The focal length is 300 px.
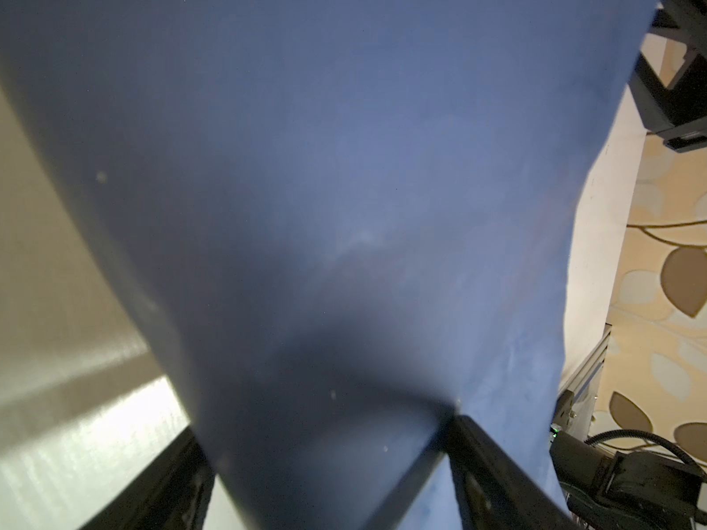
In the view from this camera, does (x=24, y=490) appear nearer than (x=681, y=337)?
Yes

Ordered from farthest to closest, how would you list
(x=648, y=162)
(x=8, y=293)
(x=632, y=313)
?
(x=632, y=313) → (x=648, y=162) → (x=8, y=293)

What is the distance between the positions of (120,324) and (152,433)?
42 millimetres

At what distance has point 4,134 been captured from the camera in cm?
7.0

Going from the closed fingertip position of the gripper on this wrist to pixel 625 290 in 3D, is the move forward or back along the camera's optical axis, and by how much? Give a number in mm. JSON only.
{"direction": "forward", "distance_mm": 487}

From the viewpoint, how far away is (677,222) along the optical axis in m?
0.511

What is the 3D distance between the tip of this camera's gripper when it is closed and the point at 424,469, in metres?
0.033

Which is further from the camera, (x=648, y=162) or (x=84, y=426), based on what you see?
(x=648, y=162)

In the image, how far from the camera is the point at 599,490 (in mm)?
351

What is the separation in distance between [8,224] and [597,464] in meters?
0.543

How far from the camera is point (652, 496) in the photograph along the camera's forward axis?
33.0 cm

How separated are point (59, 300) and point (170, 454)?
56mm

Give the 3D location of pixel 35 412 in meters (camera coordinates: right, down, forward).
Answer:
(-0.098, 0.042, 0.084)

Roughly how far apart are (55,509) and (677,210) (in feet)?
2.498

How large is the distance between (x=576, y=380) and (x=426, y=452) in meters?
0.548

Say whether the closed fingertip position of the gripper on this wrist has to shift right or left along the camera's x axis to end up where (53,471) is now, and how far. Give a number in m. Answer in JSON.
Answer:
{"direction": "left", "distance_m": 0.091}

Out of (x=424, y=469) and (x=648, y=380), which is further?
(x=648, y=380)

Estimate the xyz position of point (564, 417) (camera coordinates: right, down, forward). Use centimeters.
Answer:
(33.1, 22.5, 48.8)

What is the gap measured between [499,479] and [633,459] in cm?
45.7

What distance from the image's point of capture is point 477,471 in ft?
0.252

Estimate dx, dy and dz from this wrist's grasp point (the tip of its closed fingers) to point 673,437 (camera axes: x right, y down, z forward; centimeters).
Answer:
(60.1, 25.0, 49.6)

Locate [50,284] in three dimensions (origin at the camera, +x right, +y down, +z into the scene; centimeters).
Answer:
(-8.9, 0.5, 8.1)

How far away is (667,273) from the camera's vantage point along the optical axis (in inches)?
21.02

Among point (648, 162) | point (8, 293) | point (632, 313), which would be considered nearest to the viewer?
point (8, 293)

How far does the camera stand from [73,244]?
0.082 m

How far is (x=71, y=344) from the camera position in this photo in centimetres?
8.6

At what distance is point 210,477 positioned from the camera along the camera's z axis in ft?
0.280
